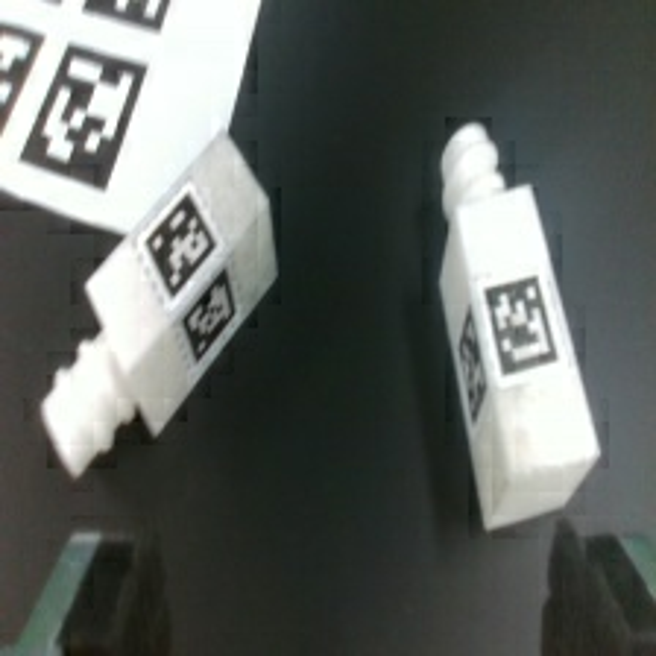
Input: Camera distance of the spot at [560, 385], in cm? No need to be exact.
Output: Approximately 15 cm.
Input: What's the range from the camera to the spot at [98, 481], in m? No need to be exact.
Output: Approximately 0.18 m.
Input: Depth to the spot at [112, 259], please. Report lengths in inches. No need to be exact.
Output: Approximately 7 in.
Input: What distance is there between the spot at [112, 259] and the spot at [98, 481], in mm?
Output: Approximately 49 mm.
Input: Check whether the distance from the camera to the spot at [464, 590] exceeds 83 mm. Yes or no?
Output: Yes.
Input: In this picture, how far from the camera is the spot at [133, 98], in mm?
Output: Approximately 236 mm.
